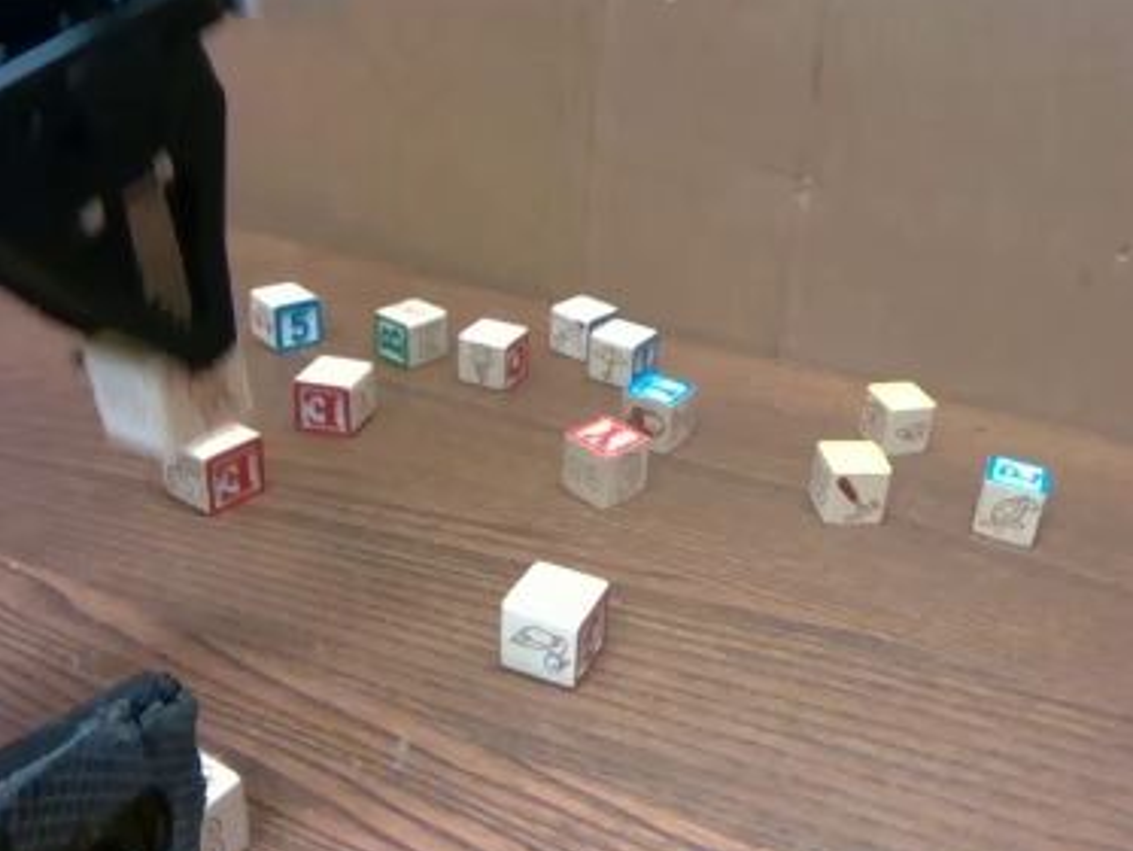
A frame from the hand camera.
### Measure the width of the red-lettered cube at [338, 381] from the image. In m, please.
0.038

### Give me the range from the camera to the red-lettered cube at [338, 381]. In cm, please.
49.4

